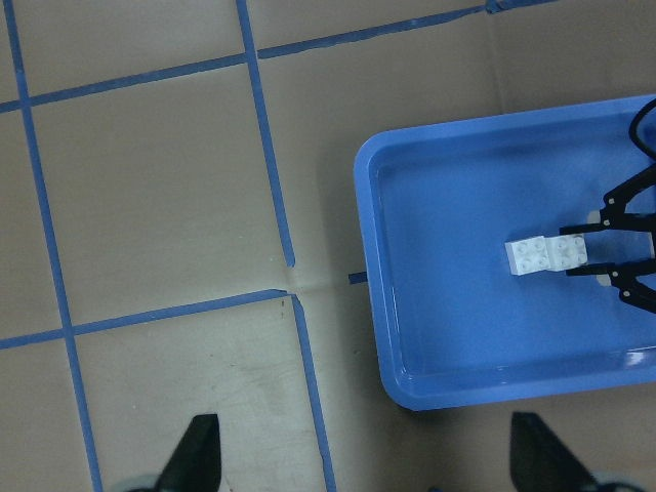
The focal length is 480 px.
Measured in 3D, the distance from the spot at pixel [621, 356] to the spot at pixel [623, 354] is 4 millimetres.
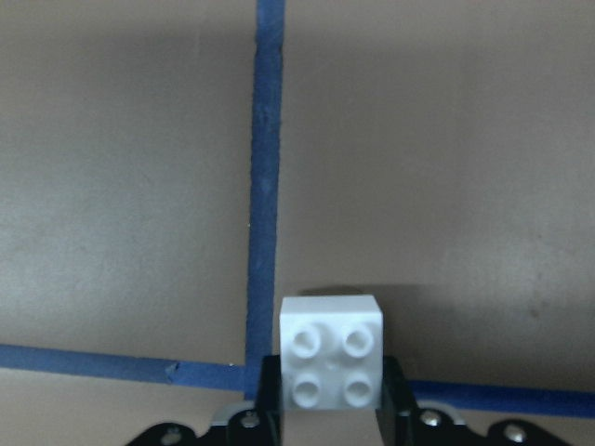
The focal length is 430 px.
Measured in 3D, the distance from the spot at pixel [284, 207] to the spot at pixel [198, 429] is 95 millimetres.
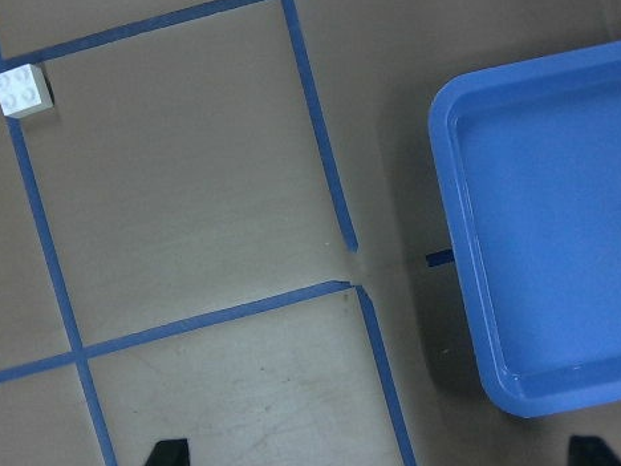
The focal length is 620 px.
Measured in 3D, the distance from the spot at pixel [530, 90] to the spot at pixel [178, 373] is 357 millimetres.
